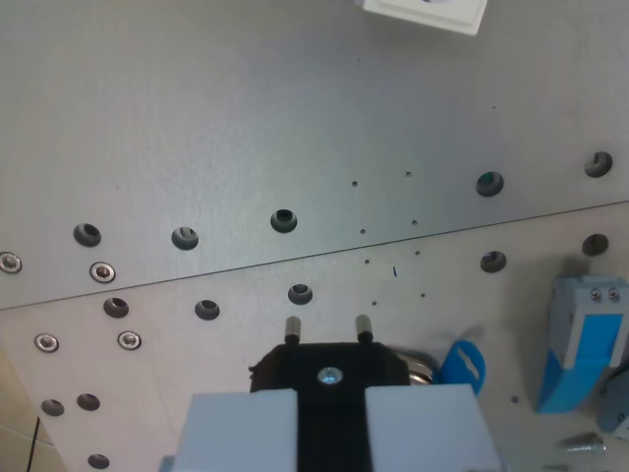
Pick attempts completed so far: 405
### Range to the spot at (344, 283)? Tell me briefly.
I'd estimate 43.3cm.

### Which is further off, the white square plastic socket @ (424, 14) or the spot at (124, 220)? Tell me briefly.
I think the spot at (124, 220).

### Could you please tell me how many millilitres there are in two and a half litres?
2,500 millilitres

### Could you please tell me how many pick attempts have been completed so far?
So far, 405 pick attempts have been completed.

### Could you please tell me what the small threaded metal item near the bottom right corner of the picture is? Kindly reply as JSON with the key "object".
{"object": "bolt"}

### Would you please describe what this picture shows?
A robot gripper is seen from above over a grey metal table with rows of holes, with a few objects on it, including a blue and grey block on the right and a white item at the top edge.

### The spot at (46, 63) closer than 30cm to the lens? True or false?
false

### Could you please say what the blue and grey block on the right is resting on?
The grey metal table

